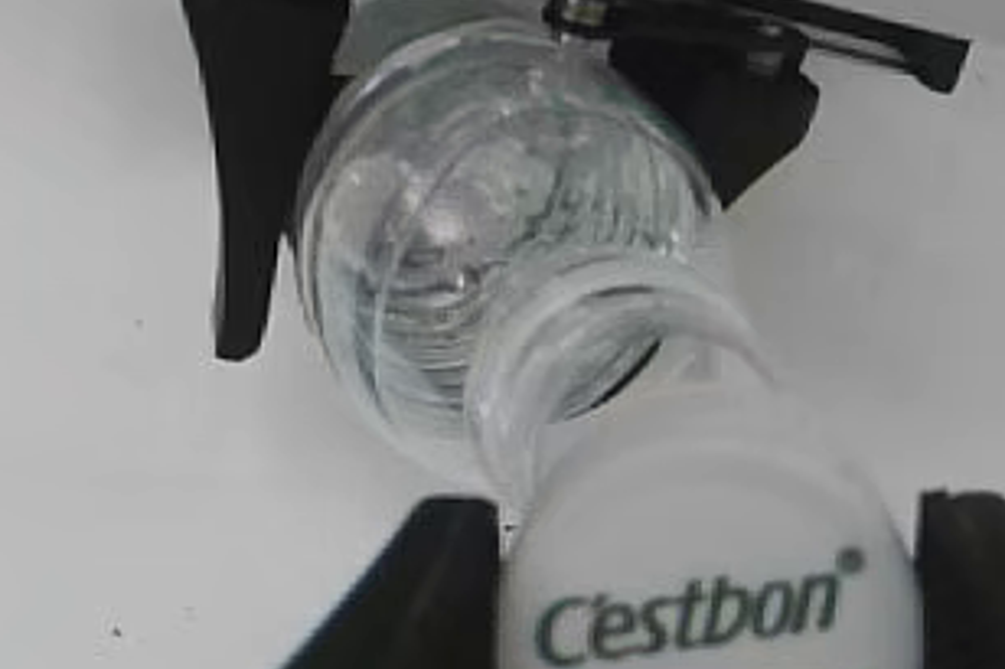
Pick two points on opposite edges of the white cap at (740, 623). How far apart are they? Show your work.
Physical size ~ 2.9 cm
Opposite edges: (500, 623), (918, 623)
Size in the image = 918 - 500 = 418 px
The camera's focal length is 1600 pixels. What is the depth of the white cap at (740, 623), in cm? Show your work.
Depth = focal length * physical size / size in the image = 1600 * 2.9 / 418 = 11.1 cm
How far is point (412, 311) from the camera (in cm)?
19.1
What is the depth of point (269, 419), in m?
0.32
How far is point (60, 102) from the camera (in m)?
0.29
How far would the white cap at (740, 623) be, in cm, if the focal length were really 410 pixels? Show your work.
Depth = focal length * physical size / size in the image = 410 * 2.9 / 418 = 2.8 cm
